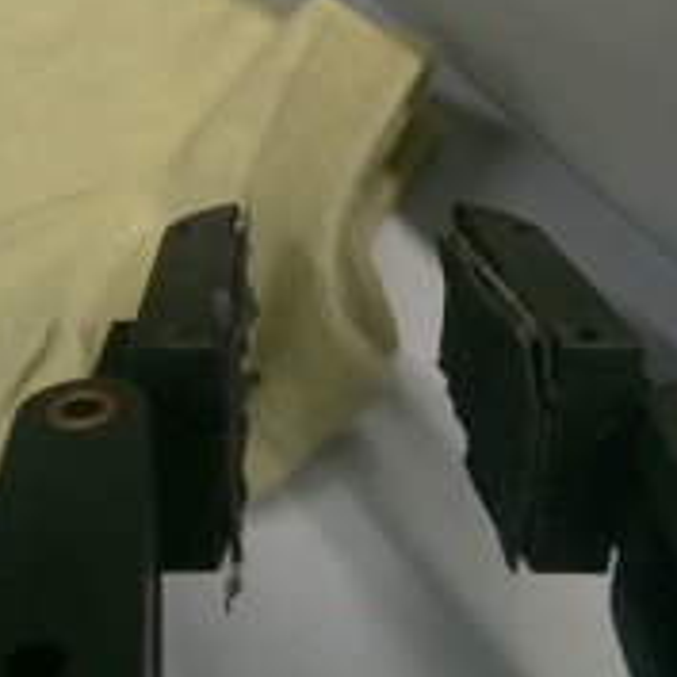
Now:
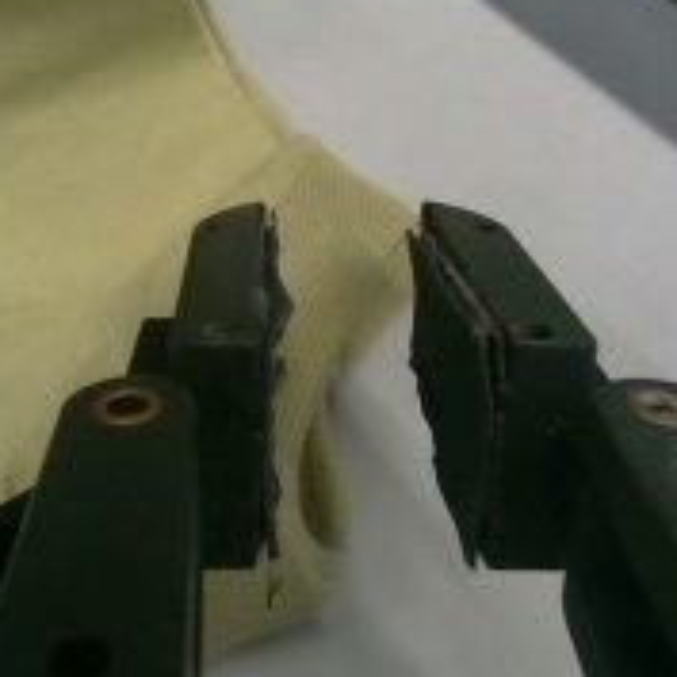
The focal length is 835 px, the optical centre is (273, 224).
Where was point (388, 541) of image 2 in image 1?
out of view
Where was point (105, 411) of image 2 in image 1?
on the gripper
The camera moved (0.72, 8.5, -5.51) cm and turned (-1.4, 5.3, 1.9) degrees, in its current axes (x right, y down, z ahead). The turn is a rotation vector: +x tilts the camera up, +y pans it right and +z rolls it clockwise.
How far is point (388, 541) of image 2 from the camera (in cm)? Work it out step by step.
Match in image 1: out of view, so can't triangulate
Depth ≈ 12.3 cm
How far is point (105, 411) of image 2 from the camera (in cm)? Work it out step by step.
Match in image 1: it moves with the camera, so can't triangulate
Depth ≈ 6.5 cm
